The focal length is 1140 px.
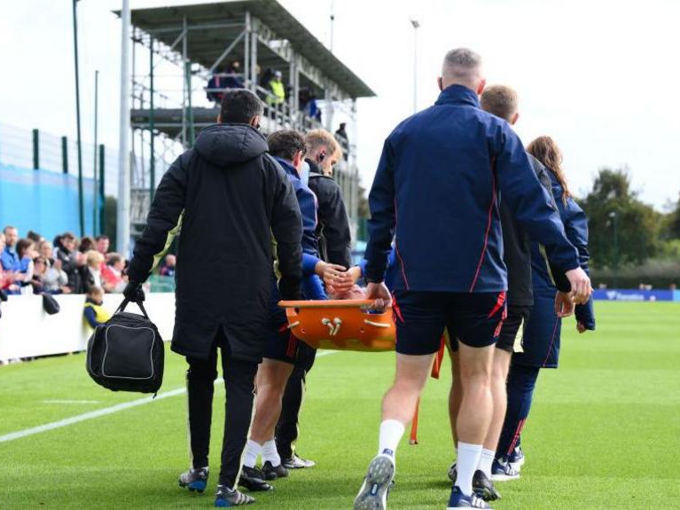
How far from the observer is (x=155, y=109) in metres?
38.3

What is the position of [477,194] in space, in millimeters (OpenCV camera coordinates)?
(595, -261, 4922)

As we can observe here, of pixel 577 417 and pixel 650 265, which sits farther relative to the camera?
pixel 650 265

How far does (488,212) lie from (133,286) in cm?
181

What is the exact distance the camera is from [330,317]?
543 cm

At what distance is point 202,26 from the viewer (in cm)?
3803

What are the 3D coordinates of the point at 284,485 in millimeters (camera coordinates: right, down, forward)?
(-293, 1210, 5975)

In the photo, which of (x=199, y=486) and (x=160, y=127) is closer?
(x=199, y=486)

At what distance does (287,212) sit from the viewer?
557 cm

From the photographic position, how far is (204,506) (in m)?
5.32

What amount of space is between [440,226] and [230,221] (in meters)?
1.11

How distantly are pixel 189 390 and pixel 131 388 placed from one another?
294 mm

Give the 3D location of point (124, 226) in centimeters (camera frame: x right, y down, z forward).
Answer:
(-442, -58, 2339)

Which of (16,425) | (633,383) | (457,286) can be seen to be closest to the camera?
(457,286)

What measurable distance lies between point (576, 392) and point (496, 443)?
234 inches

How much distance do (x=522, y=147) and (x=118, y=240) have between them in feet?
62.2

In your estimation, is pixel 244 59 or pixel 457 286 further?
pixel 244 59

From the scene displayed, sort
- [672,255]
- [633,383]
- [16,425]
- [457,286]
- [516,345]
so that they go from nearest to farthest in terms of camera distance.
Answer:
[457,286] → [516,345] → [16,425] → [633,383] → [672,255]

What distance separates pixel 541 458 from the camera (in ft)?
22.6

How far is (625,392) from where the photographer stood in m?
11.3

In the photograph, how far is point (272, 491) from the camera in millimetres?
5788

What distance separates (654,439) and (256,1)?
31942 millimetres

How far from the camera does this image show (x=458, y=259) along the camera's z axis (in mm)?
4864
